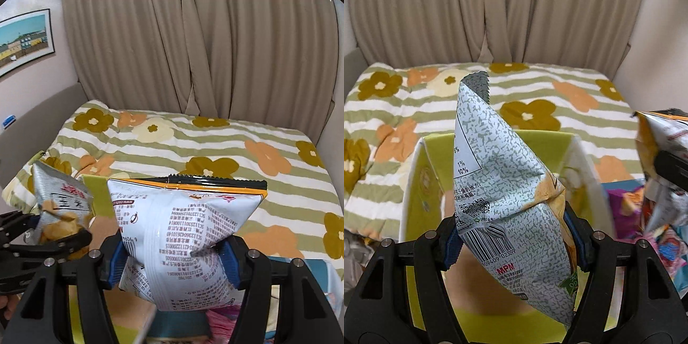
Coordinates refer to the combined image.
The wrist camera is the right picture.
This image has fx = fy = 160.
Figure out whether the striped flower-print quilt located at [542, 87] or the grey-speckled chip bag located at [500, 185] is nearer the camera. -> The grey-speckled chip bag is the nearer one.
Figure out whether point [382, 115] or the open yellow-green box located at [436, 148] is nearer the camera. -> The open yellow-green box located at [436, 148] is the nearer one.
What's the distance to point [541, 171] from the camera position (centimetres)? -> Around 7.7 cm.
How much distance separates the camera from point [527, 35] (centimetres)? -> Roughly 95.2 cm from the viewpoint.
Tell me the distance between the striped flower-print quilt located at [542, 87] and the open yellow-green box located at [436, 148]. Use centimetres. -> About 76.9 cm apart.
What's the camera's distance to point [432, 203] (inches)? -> Point [432, 203] sits about 10.1 in away.
